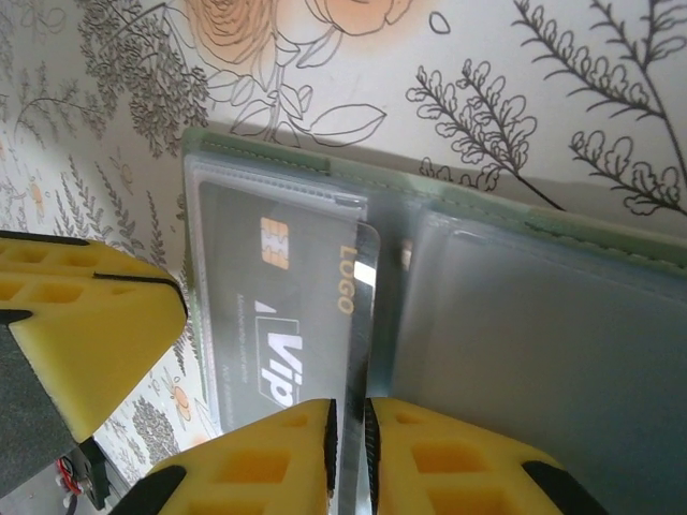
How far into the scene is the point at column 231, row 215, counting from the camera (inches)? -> That's 4.0 inches.
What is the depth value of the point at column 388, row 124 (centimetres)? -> 8.3 centimetres.
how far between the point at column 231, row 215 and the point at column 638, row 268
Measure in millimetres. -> My estimate is 82 millimetres.
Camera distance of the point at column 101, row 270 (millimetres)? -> Close to 117 millimetres.
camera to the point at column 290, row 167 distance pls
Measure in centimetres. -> About 9.6 centimetres from the camera.
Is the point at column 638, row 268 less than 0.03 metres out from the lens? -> Nope
